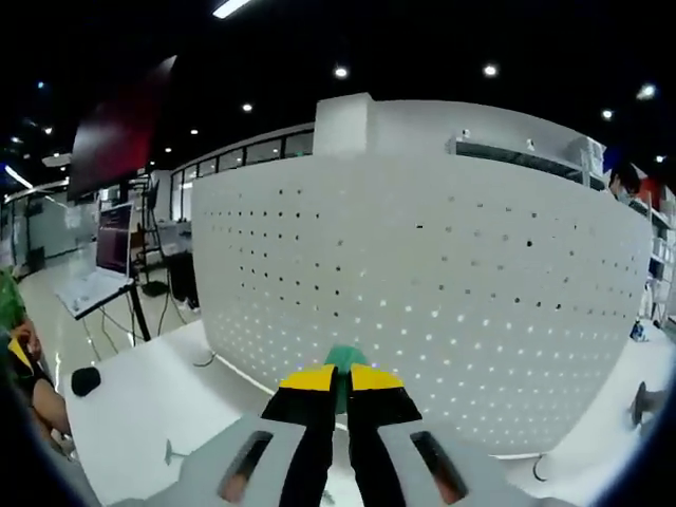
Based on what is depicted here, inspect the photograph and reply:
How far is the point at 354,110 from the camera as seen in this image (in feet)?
7.369

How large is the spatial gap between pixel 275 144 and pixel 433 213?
14.024 ft

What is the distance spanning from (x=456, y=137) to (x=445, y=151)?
0.641m

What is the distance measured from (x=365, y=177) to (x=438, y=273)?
0.108 meters

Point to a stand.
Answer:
[136, 307]

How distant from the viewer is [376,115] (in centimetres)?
238.0

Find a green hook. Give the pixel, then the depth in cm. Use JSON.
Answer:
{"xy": [343, 360], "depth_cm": 12.0}

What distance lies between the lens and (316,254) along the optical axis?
236 mm

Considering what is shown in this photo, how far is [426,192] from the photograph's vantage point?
17.5 cm

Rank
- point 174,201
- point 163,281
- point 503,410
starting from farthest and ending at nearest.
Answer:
point 174,201 > point 163,281 > point 503,410

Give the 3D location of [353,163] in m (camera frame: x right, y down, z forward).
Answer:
(0.012, -0.093, 0.198)

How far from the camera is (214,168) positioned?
14.425ft

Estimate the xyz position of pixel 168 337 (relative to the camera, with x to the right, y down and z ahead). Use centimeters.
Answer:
(-45.1, 20.0, 42.9)

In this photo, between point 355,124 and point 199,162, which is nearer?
point 355,124

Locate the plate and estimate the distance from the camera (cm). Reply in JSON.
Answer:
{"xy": [443, 285], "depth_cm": 18.3}

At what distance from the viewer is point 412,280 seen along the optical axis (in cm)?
19.5

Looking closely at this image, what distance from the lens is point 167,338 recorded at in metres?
0.424

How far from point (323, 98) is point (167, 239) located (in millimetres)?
4120

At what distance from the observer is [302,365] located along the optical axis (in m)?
0.283

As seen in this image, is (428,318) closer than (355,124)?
Yes
